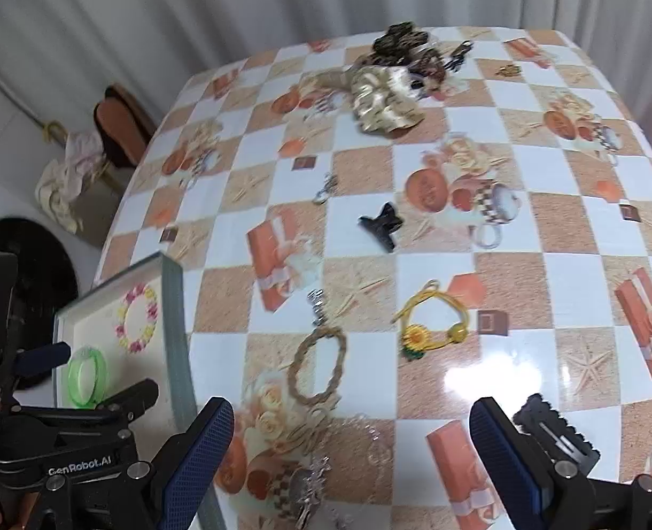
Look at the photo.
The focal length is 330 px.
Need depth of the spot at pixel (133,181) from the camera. approx. 44.1 cm
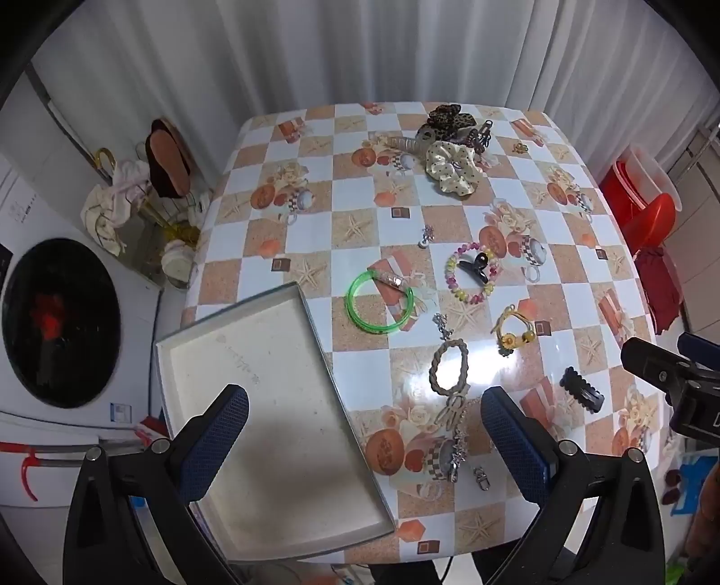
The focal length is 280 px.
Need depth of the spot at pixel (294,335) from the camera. approx. 30.9 cm
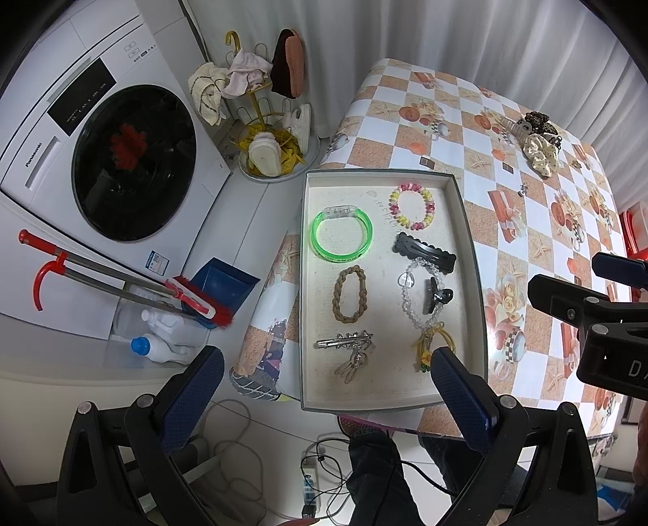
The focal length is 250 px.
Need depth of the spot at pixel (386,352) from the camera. approx. 27.1 cm
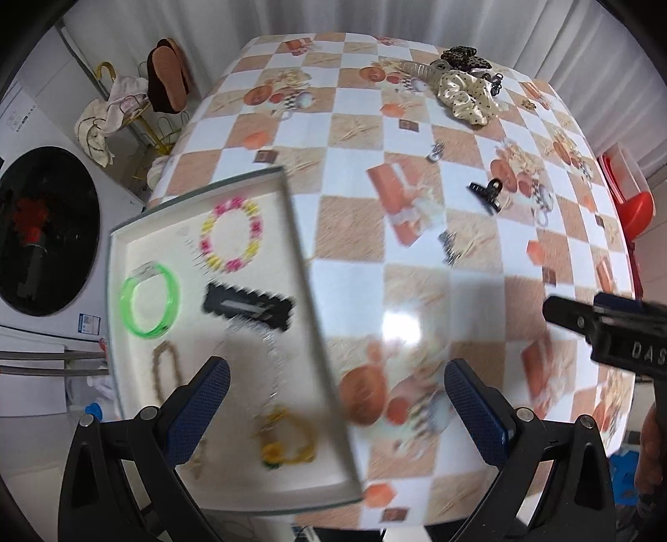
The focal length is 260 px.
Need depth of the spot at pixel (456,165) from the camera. approx. 25.2 cm
